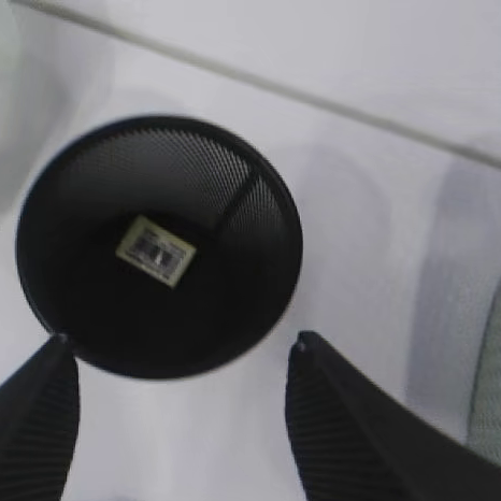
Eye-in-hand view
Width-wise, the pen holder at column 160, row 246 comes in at 3.2 inches.
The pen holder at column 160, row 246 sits 9.6 inches from the camera.
